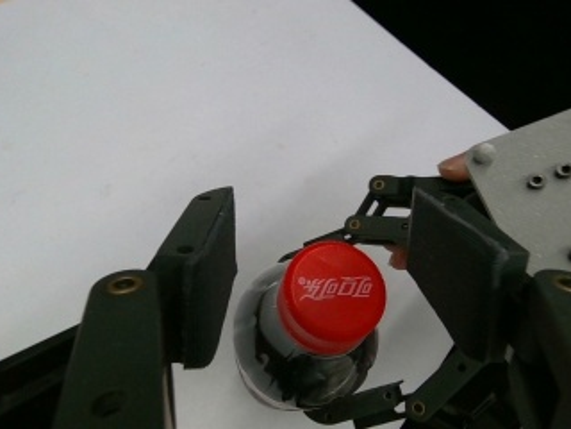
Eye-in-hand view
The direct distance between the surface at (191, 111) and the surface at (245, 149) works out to 0.059 m.
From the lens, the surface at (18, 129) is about 0.303 m away.
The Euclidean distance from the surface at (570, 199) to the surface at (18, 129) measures 0.352 m.
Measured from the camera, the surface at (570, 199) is 0.107 m away.
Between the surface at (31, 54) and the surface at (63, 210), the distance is 0.153 m.
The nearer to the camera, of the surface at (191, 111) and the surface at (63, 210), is the surface at (63, 210).
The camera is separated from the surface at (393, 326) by 0.309 m.
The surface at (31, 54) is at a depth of 0.335 m.
